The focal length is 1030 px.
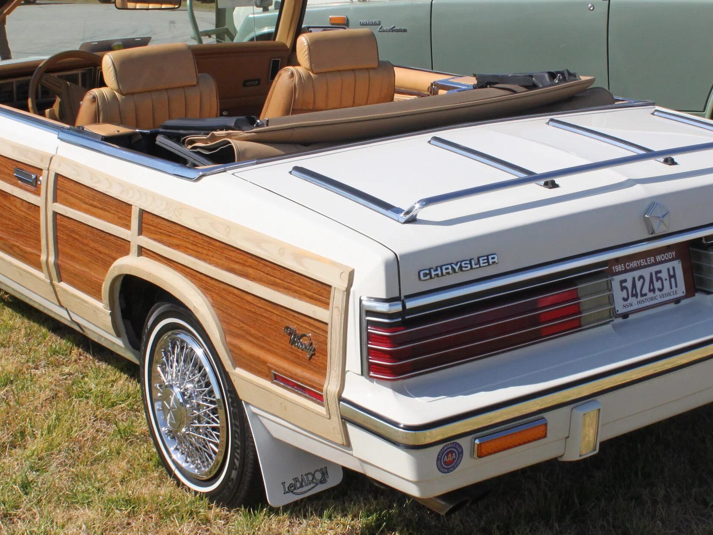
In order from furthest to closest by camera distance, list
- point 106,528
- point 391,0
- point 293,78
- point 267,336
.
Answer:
1. point 391,0
2. point 293,78
3. point 106,528
4. point 267,336

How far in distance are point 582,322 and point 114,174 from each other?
1604mm

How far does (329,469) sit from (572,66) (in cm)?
416

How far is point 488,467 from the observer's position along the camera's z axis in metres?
2.60

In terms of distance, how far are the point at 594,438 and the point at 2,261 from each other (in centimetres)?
254

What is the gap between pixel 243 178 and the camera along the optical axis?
307 centimetres

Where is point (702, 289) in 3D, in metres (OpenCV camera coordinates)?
(1.04, 0.07, 3.06)

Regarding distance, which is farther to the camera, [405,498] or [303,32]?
[303,32]

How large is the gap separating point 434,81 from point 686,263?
194cm

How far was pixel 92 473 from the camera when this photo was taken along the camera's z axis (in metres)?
3.67

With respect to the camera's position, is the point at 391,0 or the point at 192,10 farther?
the point at 391,0

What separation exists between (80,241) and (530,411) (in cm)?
178

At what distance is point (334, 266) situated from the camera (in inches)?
103

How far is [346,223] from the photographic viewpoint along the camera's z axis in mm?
2710

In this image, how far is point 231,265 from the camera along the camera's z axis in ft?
9.58

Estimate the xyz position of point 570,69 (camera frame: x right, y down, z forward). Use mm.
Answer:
(1387, -1286, 6645)

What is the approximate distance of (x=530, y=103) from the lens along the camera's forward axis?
12.7 ft

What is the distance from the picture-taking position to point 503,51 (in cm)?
674

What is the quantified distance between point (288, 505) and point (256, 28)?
2642 mm

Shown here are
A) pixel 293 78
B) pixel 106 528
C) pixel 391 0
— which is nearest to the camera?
pixel 106 528

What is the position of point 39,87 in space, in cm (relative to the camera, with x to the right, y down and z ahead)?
(-138, -78, 456)

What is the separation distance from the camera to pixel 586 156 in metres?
3.24

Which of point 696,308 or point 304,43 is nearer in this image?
point 696,308
